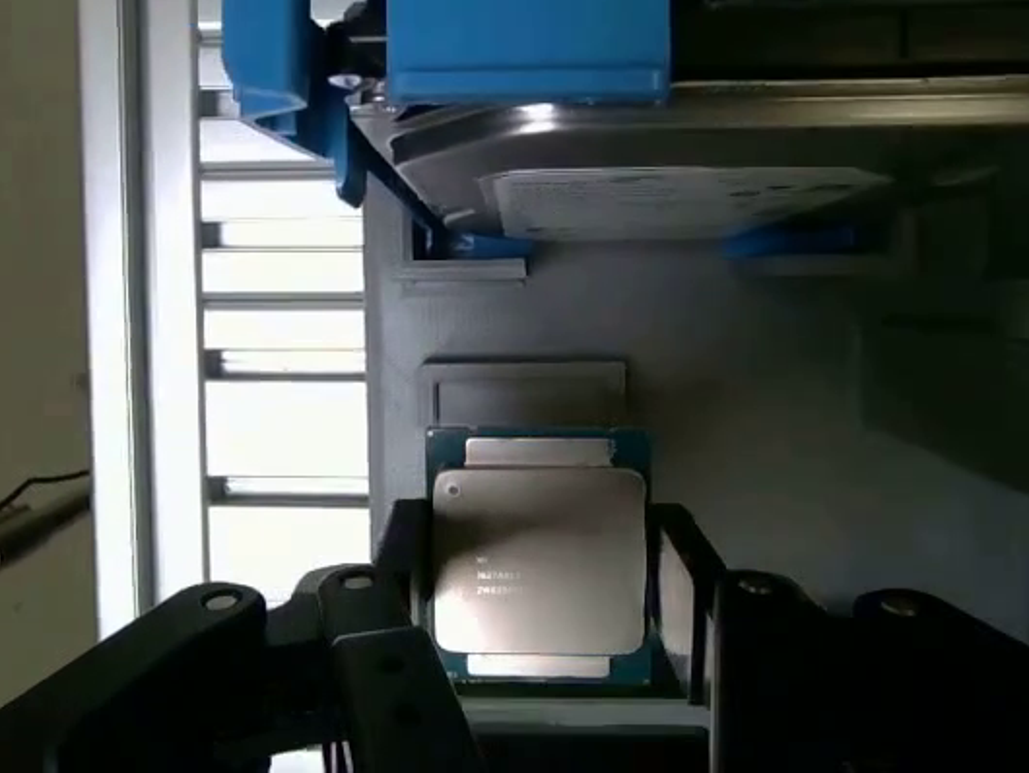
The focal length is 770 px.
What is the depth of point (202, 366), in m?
0.24
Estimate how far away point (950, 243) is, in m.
0.21
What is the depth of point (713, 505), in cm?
22.3
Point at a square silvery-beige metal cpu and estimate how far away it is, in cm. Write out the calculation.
Location: (540, 548)
Endpoints: (539, 469), (539, 655)
Size in the image = 655 - 469 = 186 px
True size ≈ 3.5 cm
Distance from the camera = focal length × true size / size in the image = 770 × 3.5 / 186 = 14.5 cm
